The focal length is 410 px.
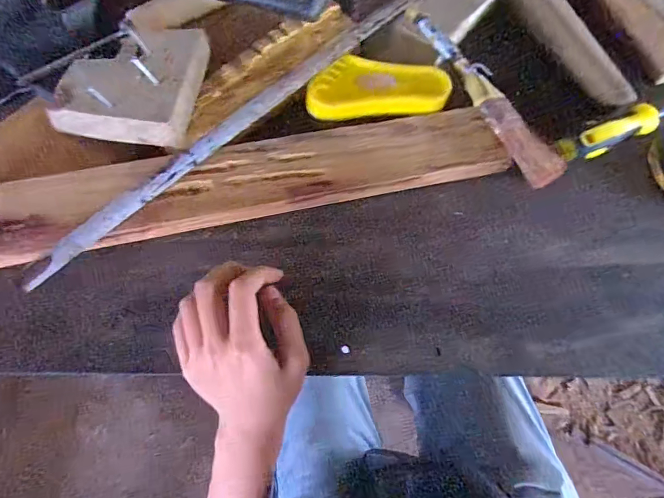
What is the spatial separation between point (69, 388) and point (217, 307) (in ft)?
0.438

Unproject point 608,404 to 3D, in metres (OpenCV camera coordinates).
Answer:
(0.671, 0.385, 1.106)

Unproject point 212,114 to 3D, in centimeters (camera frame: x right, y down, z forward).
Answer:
(-10.0, -11.2, 33.6)

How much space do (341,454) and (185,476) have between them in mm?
208

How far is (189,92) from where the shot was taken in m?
0.321

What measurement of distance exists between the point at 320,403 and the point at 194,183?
0.329 metres

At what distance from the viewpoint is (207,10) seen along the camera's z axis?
0.359 metres

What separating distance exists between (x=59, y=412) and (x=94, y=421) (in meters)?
0.027

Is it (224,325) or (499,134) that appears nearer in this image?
(224,325)

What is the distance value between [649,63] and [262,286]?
1.518 ft

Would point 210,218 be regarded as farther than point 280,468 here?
No

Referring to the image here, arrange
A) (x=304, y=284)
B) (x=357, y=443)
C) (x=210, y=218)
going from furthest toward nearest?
(x=357, y=443)
(x=304, y=284)
(x=210, y=218)

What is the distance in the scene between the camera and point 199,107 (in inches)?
13.21

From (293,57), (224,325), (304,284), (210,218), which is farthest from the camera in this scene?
(304,284)

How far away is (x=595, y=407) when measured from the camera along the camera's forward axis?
3.572ft

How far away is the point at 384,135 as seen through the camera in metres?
0.368

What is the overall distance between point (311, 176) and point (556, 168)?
0.206 metres

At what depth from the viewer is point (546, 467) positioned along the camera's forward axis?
510mm

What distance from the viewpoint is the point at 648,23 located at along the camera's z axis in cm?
46.1

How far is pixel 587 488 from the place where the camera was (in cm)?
101.9

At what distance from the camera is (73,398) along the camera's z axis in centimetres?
27.8

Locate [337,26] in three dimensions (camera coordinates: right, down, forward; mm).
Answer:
(3, -204, 389)

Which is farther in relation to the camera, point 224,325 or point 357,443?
point 357,443
